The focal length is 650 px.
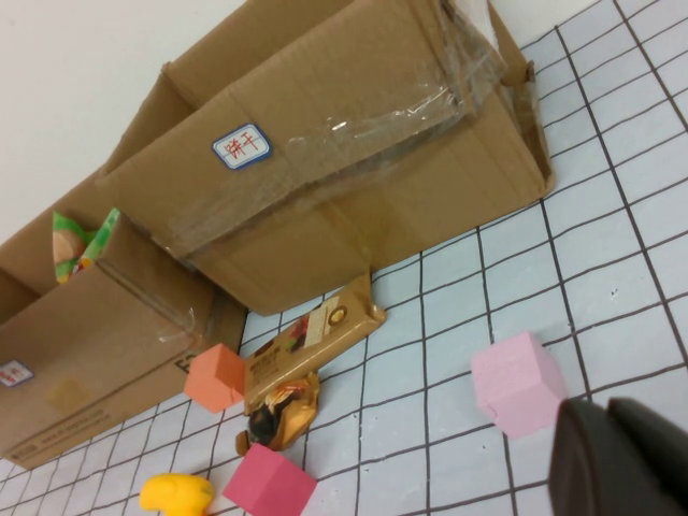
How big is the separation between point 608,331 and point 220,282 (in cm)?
31.1

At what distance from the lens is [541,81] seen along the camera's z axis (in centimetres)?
54.1

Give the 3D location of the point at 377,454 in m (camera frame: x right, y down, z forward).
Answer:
(0.022, 0.112, 0.406)

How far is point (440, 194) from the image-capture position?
45.2 centimetres

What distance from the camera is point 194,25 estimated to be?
0.590 meters

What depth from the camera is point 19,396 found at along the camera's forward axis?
589 mm

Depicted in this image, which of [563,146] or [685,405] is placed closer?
[685,405]

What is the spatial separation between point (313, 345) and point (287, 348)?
2.7 centimetres

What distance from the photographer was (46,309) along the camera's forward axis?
0.510 metres

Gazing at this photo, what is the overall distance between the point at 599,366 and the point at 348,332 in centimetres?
18.0

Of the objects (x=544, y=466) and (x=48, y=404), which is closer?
(x=544, y=466)

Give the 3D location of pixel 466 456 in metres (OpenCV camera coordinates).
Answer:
(0.069, 0.102, 0.366)

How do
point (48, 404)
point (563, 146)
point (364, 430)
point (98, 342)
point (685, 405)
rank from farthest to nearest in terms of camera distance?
point (48, 404), point (98, 342), point (563, 146), point (364, 430), point (685, 405)

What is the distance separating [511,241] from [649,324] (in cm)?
12.1

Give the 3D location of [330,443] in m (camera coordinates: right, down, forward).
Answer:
(-0.007, 0.114, 0.436)

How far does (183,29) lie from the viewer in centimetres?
59.3

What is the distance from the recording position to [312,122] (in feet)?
1.329

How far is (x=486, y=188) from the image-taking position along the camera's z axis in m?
0.446

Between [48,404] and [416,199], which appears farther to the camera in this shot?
[48,404]

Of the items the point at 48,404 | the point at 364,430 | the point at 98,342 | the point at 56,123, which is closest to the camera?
the point at 364,430

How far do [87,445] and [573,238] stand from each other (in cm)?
48.9

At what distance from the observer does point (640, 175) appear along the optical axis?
41.6 centimetres

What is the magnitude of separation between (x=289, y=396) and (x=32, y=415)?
30.1cm
